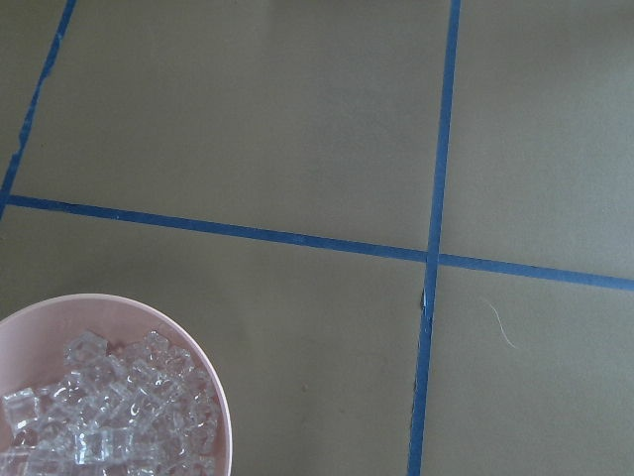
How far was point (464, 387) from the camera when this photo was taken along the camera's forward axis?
0.379 metres

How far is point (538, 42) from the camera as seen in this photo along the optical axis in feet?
1.514

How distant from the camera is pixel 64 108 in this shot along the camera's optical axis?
1.480ft

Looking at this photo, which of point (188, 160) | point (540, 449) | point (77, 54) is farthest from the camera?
point (77, 54)

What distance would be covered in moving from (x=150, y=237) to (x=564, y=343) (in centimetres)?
37.3

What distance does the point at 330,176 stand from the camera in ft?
1.406

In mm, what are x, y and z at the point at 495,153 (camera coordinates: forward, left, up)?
(432, -167, 78)

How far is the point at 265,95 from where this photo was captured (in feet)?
1.480

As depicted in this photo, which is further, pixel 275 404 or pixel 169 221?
pixel 169 221

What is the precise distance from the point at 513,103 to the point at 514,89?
0.015m

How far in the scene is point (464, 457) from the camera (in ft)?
1.200

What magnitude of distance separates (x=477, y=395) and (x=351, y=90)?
0.301 m

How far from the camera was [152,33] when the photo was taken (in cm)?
47.2

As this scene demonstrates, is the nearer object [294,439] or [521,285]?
[294,439]

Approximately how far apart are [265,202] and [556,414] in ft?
0.996

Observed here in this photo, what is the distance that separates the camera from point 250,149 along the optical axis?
437mm

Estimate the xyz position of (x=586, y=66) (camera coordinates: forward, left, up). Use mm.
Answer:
(454, -267, 168)

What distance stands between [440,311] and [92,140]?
1.190 ft

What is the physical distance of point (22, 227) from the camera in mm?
421

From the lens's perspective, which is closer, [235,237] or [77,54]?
[235,237]

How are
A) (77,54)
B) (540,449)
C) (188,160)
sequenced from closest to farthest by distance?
(540,449), (188,160), (77,54)

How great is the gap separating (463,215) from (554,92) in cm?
16.0

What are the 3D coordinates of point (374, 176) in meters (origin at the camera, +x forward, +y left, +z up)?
(0.428, -0.053, 0.056)
